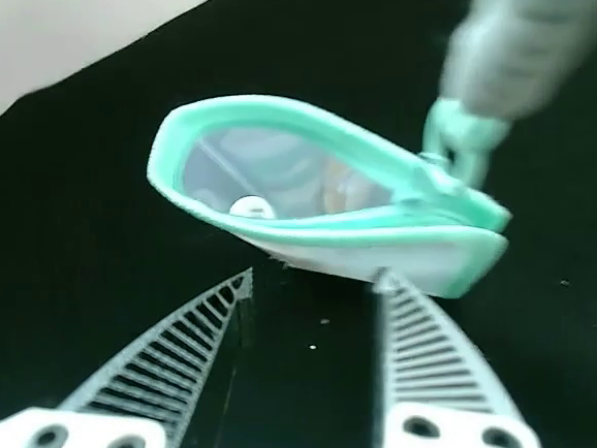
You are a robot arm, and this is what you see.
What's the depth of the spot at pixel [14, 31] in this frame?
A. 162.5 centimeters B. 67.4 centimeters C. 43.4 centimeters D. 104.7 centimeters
C
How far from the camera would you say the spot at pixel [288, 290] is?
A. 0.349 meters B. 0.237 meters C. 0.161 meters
A
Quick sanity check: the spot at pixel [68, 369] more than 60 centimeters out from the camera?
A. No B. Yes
A
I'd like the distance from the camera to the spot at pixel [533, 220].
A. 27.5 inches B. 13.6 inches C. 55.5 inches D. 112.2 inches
B
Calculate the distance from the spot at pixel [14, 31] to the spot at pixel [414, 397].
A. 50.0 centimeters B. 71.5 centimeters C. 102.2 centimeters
A
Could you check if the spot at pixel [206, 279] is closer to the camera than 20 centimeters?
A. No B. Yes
A
